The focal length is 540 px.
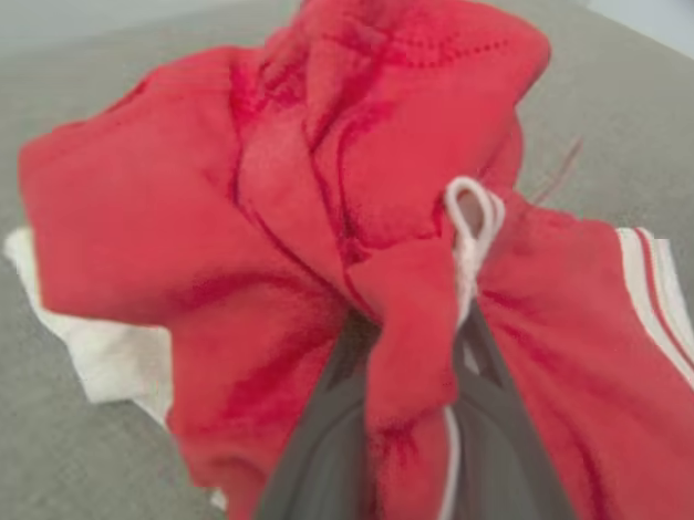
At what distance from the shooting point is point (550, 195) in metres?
0.277

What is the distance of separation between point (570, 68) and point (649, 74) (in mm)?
79

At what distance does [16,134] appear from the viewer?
0.275 m

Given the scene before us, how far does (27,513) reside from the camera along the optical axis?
158 millimetres

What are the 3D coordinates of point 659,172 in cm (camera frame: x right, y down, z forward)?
(19.5, -5.6, 31.6)

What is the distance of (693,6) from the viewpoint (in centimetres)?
110.4

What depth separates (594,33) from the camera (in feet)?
1.492

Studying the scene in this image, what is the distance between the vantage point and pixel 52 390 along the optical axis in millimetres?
184

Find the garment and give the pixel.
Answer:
(197, 217)

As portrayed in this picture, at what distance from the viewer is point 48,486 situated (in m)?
0.164

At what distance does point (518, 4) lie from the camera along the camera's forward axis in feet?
1.566

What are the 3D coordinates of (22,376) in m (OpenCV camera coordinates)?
(-0.102, 0.037, 0.186)

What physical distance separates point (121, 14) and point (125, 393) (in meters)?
0.472
